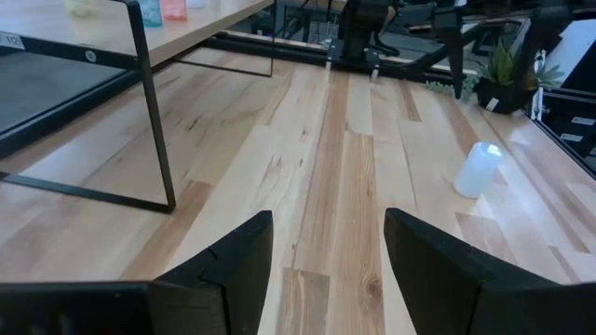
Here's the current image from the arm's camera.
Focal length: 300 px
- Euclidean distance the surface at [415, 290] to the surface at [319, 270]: 182 mm
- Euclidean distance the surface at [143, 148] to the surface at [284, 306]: 262 mm
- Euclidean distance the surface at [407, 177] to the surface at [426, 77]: 403 mm
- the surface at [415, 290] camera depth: 83 mm
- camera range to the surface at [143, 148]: 367 mm
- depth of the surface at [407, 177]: 383 mm
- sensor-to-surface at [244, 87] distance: 556 mm
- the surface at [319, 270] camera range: 257 mm
